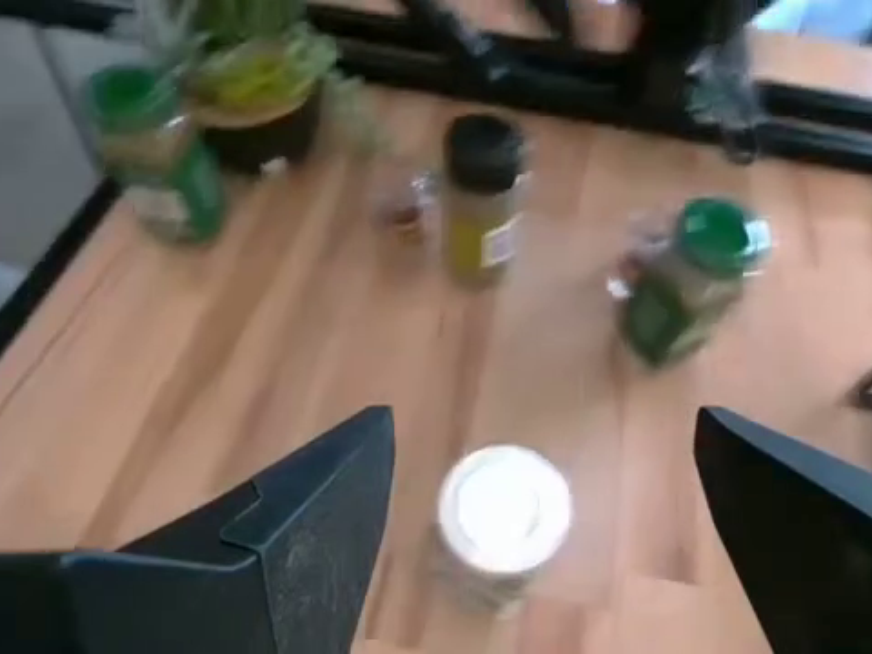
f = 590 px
Q: If a detector's box for the jar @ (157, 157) landed squarely on the white cap @ (504, 505), is the box displaced to the left or right of where it belongs? Return JSON.
A: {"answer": "right"}
Q: If the jar tows the white cap @ (504, 505) behind it, which way is the pair heading in the image, right or left? Return JSON.
A: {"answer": "left"}
Q: With y measured upward from the image's bottom edge, is the y of the white cap @ (504, 505) less than the y of the jar? Return JSON.
A: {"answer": "yes"}
